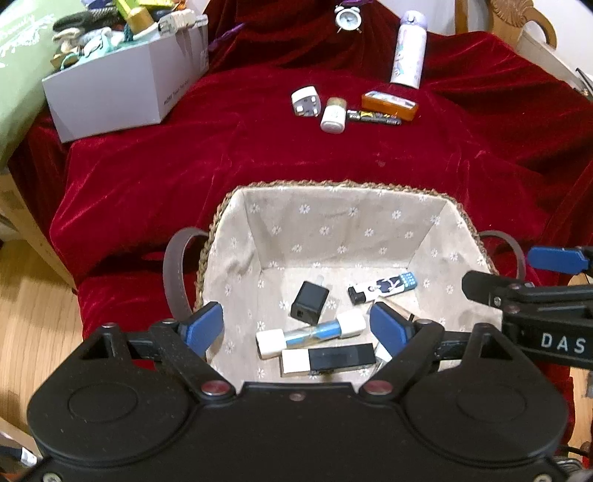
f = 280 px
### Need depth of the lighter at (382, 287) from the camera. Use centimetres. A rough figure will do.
It's roughly 27 centimetres from the lens.

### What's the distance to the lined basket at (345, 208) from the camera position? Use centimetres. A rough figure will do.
Depth: 25 centimetres.

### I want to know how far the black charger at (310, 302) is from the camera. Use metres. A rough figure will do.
Looks like 0.23 metres.

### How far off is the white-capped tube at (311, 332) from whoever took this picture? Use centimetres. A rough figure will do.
The depth is 23 centimetres.

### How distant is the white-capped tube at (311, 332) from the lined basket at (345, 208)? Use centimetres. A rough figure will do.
Somewhere around 12 centimetres.

